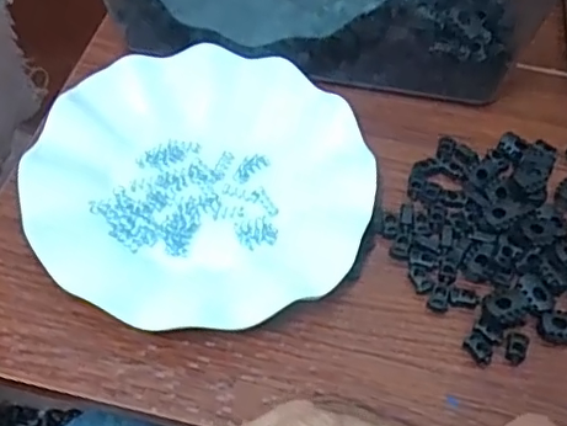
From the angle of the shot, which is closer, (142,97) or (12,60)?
(142,97)

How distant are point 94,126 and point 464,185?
217mm

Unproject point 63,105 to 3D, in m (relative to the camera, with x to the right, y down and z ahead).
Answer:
(-0.125, -0.061, 0.393)

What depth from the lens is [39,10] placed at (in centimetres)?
59.1

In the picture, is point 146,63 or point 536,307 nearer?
point 536,307

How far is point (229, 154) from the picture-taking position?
401mm

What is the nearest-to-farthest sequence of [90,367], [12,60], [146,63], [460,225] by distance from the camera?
[90,367], [460,225], [146,63], [12,60]

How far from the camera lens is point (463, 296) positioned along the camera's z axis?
0.36 metres

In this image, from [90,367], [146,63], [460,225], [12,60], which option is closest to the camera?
[90,367]

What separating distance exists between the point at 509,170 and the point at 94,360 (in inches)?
9.91

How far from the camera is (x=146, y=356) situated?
340 millimetres

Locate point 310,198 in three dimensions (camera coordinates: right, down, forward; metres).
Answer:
(0.015, -0.008, 0.381)

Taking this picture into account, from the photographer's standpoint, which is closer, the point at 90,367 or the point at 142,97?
the point at 90,367

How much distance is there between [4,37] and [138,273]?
31.4 cm

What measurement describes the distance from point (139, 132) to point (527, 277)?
232 millimetres

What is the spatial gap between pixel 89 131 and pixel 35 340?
0.402 ft

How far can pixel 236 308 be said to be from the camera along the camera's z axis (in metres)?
0.34

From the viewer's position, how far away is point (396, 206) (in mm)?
388

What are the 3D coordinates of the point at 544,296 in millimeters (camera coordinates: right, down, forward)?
(137, 43, 357)

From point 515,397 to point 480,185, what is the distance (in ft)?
0.40

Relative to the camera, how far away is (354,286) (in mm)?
364

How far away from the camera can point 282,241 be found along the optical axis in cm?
36.9

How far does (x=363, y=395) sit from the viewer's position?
13.07 inches
